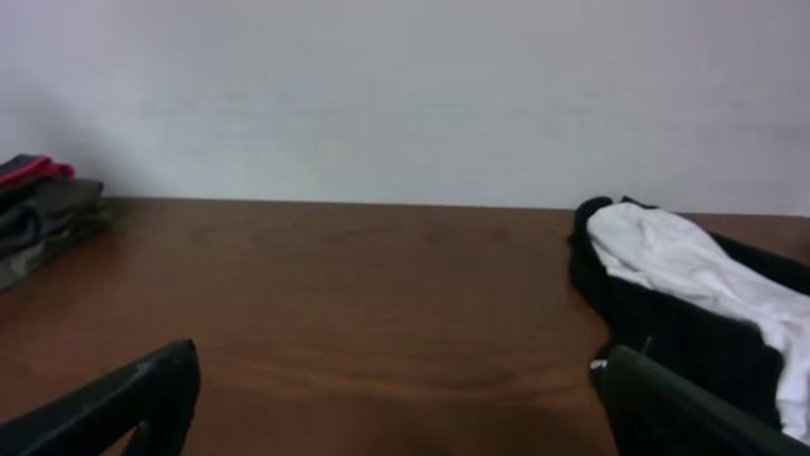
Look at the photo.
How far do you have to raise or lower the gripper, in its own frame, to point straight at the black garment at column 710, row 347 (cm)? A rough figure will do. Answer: 16 cm down
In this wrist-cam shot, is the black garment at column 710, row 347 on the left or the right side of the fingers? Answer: right
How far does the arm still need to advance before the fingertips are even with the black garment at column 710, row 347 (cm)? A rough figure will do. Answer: 20 cm
